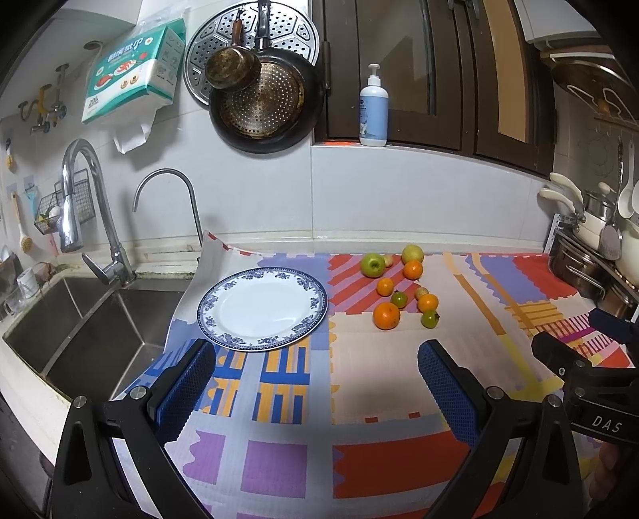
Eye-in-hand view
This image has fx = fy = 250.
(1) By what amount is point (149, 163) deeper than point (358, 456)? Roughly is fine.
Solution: 10 in
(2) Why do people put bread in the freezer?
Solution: Freezing bread slows staling and mold, so it keeps for longer.
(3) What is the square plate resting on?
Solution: The plate is oval, not square, and it rests on a colorful patterned cloth.
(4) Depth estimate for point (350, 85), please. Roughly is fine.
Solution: 17 in
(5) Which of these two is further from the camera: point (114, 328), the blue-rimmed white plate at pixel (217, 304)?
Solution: point (114, 328)
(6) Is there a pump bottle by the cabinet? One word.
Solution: Yes
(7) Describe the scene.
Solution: This is a kitchen counter covered with a colorful patterned cloth, with a patterned oval plate and a scatter of small fruits on it. A metal sink with a curved faucet is on the left, and pans hang on the tiled wall behind. Black robot grippers with blue pads reach in from the bottom corners.
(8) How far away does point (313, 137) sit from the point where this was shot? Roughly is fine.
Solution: 18 in
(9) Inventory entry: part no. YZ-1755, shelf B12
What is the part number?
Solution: YZ-1755
